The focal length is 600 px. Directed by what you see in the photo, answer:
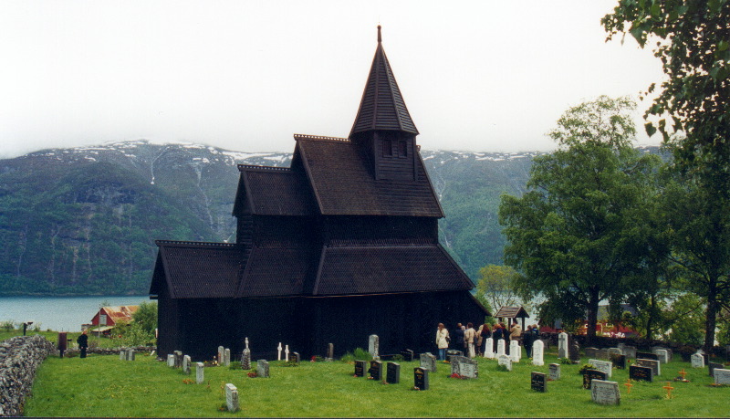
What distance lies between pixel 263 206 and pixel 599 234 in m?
21.0

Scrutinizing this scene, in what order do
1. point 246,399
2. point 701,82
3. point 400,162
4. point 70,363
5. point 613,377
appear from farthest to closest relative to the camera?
point 400,162 > point 70,363 > point 613,377 > point 246,399 > point 701,82

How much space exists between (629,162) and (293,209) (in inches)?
876

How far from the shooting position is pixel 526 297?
38812mm

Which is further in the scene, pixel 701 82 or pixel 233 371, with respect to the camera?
pixel 233 371

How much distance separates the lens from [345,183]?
3219cm

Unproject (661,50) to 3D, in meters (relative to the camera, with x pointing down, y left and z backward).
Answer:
(-4.35, -8.12, -16.38)

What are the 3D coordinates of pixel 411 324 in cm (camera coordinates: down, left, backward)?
(588, -235, -3053)

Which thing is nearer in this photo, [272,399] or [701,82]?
[701,82]

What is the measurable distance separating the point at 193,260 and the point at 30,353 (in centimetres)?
818

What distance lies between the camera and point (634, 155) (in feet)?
125

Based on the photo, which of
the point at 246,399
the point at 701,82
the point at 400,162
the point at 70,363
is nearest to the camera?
the point at 701,82

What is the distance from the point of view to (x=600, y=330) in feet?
181

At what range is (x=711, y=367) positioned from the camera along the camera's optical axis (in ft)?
76.9

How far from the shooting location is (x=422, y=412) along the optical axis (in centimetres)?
1562

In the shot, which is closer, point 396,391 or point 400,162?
point 396,391

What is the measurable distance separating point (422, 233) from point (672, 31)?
19.6m

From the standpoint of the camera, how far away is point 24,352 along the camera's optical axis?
22.7m

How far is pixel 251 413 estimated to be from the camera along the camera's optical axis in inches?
610

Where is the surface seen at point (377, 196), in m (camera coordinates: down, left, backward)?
(-0.69, -0.67, -32.34)

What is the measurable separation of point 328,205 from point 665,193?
61.2 feet

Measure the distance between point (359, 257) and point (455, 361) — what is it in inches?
403

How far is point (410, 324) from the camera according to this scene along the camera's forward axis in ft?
100
